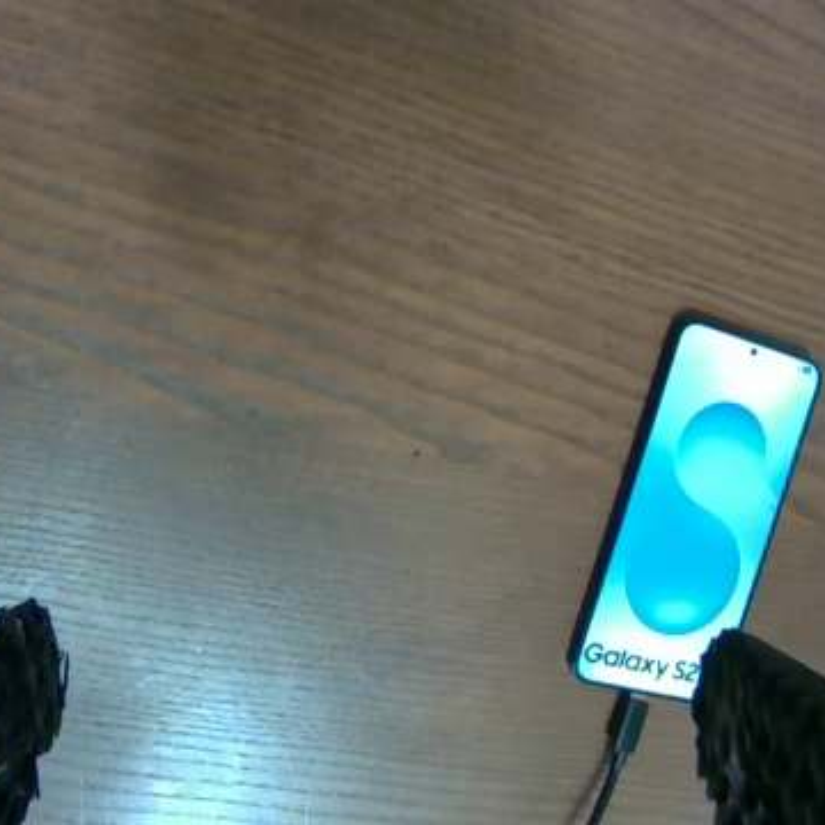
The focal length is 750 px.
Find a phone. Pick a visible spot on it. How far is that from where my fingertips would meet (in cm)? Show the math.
Where the fingertips would meet: pixel (370, 677), depth ≈ 9.5 cm
Phone: pixel (736, 381), depth ≈ 31.0 cm
Forward = object depth − fingertip depth = 31.0 − 9.5 = 21.5 cm
Right of the fingertips ≈ 15.1 cm
Down from the fingertips ≈ -4.7 cm
Straight-line distance = √(forward² + right² + down²) = √(21.5² + 15.1² + (-4.7)²) = 26.7 cm
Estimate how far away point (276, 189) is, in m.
0.26
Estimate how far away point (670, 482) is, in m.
0.31
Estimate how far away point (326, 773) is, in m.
0.29
